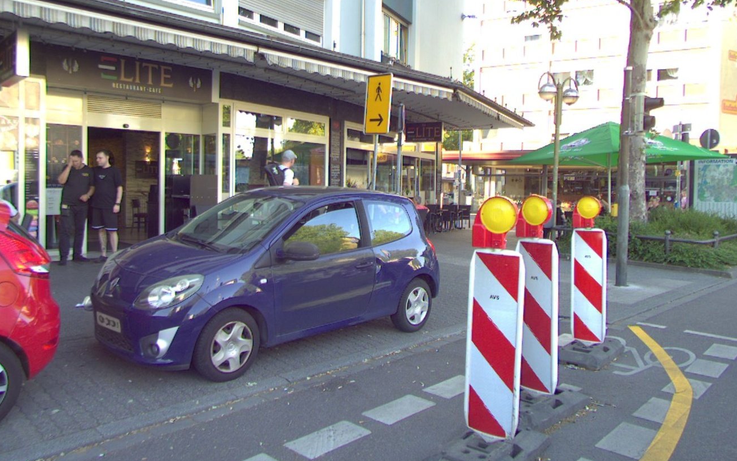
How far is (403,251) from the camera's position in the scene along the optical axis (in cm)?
584

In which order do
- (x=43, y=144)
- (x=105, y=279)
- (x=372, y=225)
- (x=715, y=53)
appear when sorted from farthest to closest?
(x=715, y=53)
(x=43, y=144)
(x=372, y=225)
(x=105, y=279)

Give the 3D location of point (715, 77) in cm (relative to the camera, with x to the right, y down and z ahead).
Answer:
(1782, -766, 3005)

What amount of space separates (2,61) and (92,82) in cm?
145

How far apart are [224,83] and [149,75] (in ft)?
5.07

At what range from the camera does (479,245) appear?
3276 millimetres

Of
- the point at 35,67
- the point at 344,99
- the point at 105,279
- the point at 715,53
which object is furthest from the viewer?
the point at 715,53

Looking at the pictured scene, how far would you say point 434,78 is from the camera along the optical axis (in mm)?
11838

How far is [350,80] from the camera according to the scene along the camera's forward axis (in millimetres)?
12061

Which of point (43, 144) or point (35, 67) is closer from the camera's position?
point (35, 67)

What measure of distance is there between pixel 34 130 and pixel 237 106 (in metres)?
3.80

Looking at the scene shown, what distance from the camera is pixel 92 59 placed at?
348 inches

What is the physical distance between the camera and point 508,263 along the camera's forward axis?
11045 millimetres

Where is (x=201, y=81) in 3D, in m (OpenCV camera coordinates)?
(-3.19, -2.72, 10.29)

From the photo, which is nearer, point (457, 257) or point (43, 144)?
point (43, 144)

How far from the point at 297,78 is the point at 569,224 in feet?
23.7

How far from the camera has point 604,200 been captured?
16.5 metres

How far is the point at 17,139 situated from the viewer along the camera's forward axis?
810 cm

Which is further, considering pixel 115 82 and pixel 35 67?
pixel 115 82

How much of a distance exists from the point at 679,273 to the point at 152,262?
9344mm

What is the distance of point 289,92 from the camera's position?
12.2m

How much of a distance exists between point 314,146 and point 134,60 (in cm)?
524

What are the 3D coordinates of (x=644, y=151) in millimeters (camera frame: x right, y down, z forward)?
(7298, -2041, 15444)
